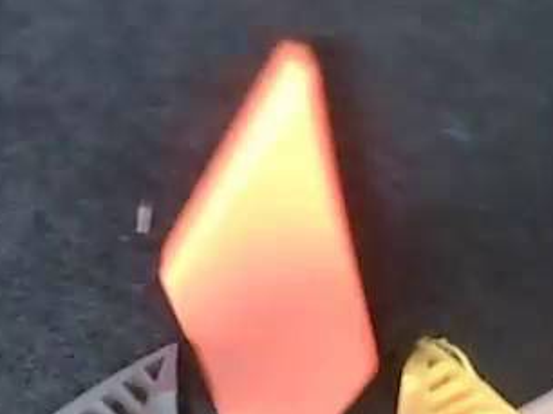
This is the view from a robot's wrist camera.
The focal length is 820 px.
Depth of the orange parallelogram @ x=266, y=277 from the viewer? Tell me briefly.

From the lens, the orange parallelogram @ x=266, y=277 is about 10.9 cm away.

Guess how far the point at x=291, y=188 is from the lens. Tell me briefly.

The camera sees the point at x=291, y=188 at a depth of 10.2 cm.

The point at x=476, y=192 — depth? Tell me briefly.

The distance between the lens and the point at x=476, y=192 is 11.0 cm.

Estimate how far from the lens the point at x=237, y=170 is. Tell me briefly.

In camera coordinates, the point at x=237, y=170 has a depth of 10.1 cm.

